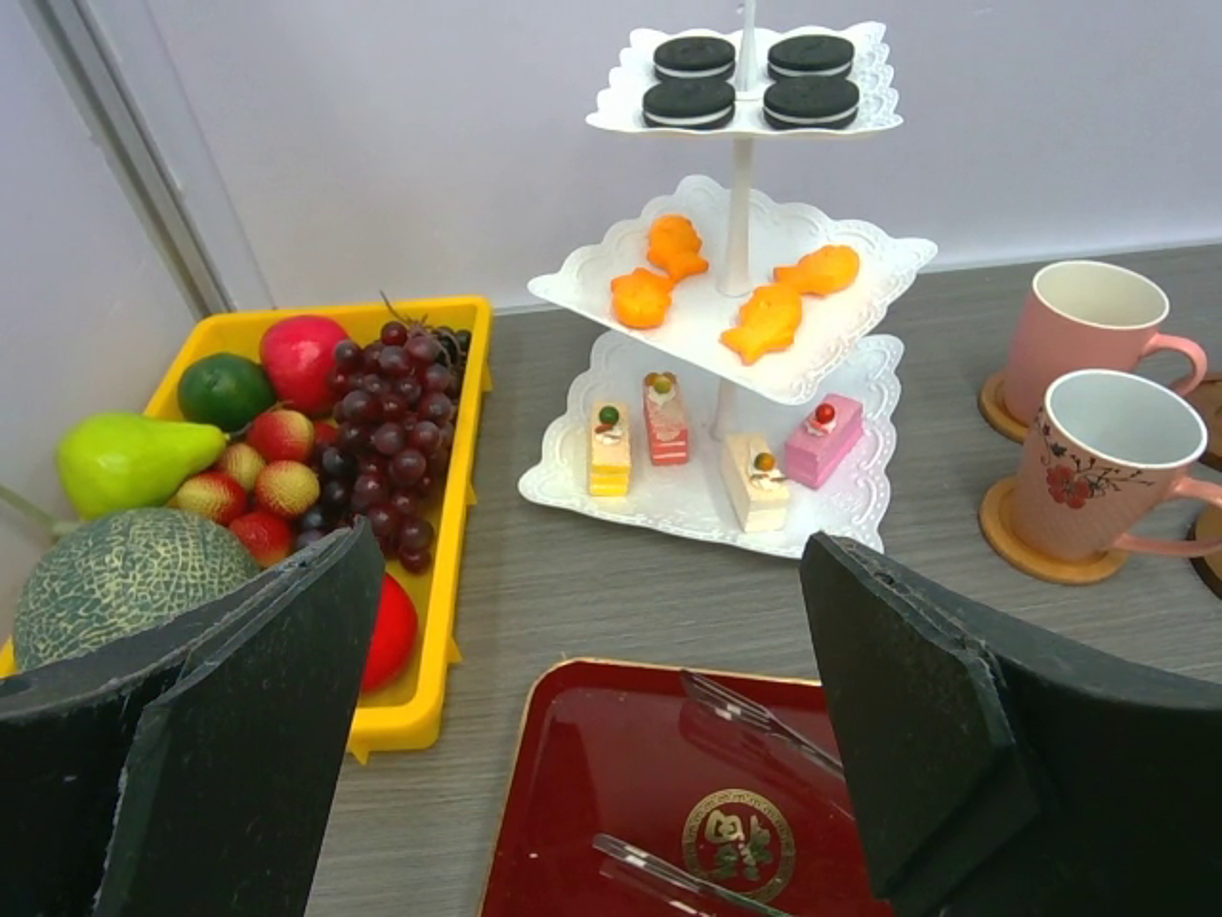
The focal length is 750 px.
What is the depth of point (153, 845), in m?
0.07
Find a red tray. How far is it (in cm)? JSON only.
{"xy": [625, 759], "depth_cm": 40.6}
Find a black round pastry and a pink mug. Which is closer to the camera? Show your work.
Black round pastry: at (676, 104), depth ≈ 36.4 cm
Pink mug: at (1110, 486), depth ≈ 40.4 cm
Comparison: 36.4 < 40.4
Closer: black round pastry
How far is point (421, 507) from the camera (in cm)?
50.5
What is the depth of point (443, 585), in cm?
42.0
